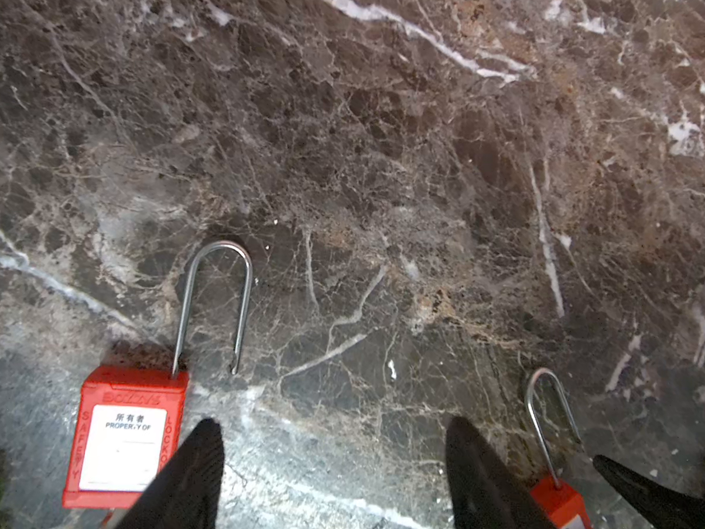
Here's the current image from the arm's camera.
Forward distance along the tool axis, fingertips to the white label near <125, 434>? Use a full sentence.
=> Only counting the approach direction, the white label near <125, 434> is forward of the fingertip plane by 4 cm.
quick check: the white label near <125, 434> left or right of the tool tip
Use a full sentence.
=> Relative to the end effector, the white label near <125, 434> falls on the left.
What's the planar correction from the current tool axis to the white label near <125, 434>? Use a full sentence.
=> Aligning the claw with the white label near <125, 434> in the end effector's frame takes 8 cm to the left and 6 cm down.
